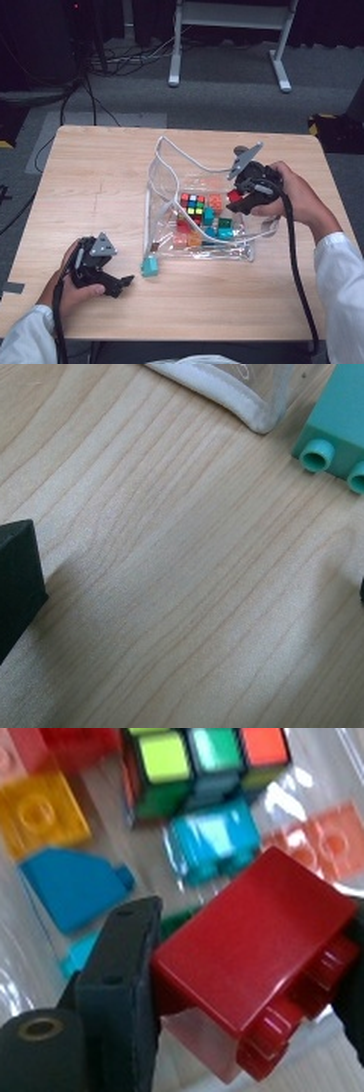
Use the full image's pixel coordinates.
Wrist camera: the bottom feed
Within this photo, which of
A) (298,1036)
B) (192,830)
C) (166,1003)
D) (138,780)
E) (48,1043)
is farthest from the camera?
(298,1036)

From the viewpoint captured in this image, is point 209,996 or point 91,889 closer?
point 209,996

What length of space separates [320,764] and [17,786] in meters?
0.14

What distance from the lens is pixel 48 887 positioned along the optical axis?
190mm

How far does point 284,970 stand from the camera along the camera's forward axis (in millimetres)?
83

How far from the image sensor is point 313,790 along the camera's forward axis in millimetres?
240

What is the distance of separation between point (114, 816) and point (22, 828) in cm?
4.2

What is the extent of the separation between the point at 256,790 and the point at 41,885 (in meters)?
0.09

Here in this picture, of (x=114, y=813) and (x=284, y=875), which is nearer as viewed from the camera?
(x=284, y=875)

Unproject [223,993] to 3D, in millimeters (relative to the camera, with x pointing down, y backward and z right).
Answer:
(13, -81, 7)

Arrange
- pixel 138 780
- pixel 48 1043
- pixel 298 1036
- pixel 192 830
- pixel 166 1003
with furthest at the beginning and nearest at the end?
pixel 298 1036
pixel 192 830
pixel 138 780
pixel 166 1003
pixel 48 1043

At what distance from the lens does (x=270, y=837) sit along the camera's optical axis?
0.692 feet

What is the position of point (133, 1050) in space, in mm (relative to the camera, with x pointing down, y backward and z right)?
(19, -71, -7)

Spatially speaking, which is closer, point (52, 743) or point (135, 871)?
point (52, 743)

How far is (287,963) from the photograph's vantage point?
8.4 centimetres

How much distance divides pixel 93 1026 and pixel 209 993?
0.02m

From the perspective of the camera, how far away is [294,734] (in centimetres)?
24.2

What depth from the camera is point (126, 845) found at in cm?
22.7

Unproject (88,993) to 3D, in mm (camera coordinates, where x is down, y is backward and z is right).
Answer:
(11, -70, -12)

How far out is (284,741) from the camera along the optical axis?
0.591 ft

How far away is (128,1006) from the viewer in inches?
2.74

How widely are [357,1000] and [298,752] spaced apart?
18.1cm

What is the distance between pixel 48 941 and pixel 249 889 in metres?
0.14
